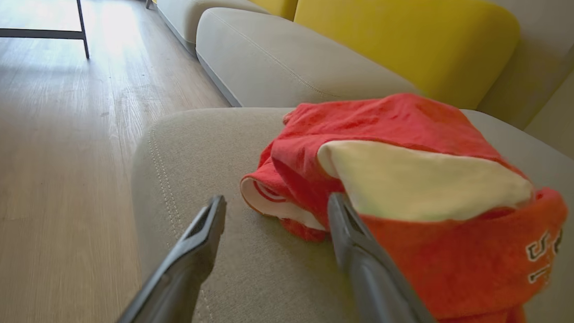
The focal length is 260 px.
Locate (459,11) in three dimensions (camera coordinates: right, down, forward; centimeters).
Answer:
(55.1, -47.9, 82.4)

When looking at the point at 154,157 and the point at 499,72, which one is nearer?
the point at 154,157

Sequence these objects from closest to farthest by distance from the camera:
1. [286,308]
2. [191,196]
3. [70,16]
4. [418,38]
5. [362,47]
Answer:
[286,308] < [191,196] < [418,38] < [362,47] < [70,16]

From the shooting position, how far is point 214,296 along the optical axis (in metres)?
0.189

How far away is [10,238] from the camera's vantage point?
0.496 metres

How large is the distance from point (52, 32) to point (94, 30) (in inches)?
21.76

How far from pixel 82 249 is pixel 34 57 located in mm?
1176

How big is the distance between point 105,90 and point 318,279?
1.212 m

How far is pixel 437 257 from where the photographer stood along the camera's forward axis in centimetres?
14.2

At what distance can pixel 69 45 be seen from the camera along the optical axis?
1.296 meters

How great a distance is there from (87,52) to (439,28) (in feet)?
5.081

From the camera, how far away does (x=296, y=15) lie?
1.458 metres

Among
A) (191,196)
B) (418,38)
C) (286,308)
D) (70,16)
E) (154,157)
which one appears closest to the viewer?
(286,308)

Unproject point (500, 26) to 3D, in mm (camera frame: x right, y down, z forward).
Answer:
(642, -405, 774)

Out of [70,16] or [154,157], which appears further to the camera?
[70,16]

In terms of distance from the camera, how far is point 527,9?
34.55 inches

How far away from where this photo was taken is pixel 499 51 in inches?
31.67

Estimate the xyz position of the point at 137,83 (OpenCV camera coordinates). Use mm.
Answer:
(-687, -358, 1142)

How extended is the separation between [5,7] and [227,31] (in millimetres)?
1749

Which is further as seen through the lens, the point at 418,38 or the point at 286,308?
the point at 418,38

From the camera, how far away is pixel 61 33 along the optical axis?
1.114 m

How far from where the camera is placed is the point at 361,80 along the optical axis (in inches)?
28.17

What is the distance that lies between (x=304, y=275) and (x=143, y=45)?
70.29 inches
